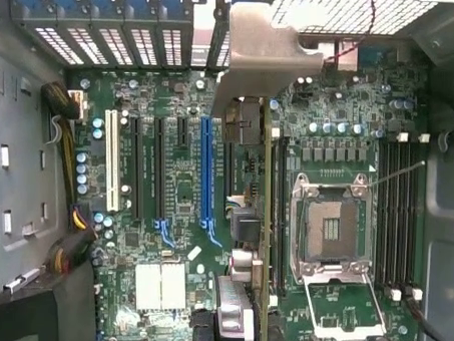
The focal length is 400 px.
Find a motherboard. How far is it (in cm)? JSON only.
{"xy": [173, 193], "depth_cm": 35.6}
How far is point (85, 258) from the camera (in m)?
0.324
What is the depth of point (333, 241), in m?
0.367
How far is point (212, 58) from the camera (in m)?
0.320
